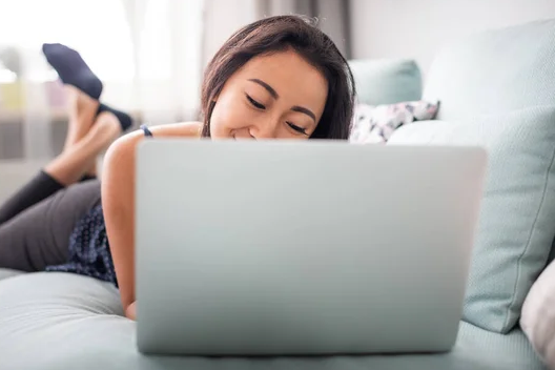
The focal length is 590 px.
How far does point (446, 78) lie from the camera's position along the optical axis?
56.7 inches

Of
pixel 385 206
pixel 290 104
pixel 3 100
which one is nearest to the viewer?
pixel 385 206

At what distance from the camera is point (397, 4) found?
7.95ft

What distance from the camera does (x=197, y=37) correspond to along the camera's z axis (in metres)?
2.84

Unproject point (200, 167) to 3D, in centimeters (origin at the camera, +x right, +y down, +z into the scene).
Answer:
(-7, -2, 56)

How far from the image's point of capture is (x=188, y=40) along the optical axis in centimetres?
286

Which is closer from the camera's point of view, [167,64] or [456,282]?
[456,282]

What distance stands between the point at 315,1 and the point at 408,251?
102 inches

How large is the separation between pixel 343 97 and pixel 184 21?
1.87 meters

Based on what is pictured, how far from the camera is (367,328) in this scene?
0.66 m

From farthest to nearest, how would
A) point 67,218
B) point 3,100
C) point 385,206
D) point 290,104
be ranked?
point 3,100
point 67,218
point 290,104
point 385,206

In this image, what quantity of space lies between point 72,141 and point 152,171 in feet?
5.15

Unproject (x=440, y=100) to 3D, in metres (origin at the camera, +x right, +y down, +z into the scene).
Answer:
(0.40, -0.21, 1.45)

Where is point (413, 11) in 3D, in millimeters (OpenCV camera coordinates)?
(537, -686, 2311)

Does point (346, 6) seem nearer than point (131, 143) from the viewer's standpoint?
No

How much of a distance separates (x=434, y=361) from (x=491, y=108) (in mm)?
642

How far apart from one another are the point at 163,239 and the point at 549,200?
600mm

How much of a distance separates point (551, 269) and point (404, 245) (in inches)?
11.1

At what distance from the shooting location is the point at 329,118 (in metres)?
1.17

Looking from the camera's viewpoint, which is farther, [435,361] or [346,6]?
[346,6]

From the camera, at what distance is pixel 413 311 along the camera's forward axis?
652mm

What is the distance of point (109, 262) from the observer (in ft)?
4.43

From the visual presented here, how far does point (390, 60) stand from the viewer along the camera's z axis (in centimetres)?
193
